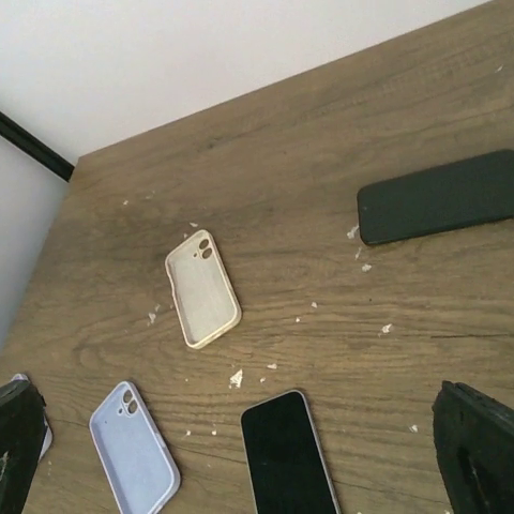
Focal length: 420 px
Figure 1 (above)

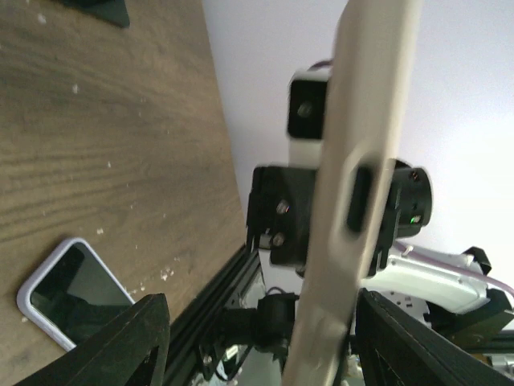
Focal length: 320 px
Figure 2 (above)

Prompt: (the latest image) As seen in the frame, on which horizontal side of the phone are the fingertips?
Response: Right

